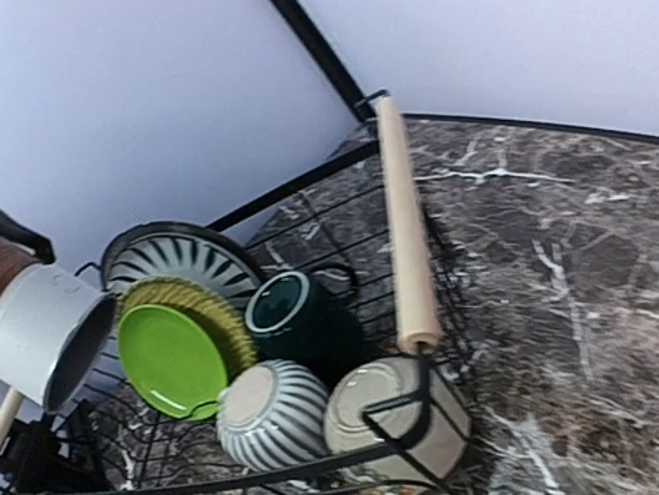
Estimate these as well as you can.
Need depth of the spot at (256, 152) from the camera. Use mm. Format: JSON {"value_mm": 843}
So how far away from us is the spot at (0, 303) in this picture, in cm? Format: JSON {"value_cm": 21.2}
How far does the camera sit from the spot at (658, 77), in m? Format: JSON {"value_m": 0.435}
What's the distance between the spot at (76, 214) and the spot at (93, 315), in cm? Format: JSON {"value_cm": 54.4}
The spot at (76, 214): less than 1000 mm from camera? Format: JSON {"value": true}
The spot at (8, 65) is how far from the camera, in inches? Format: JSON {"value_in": 23.4}
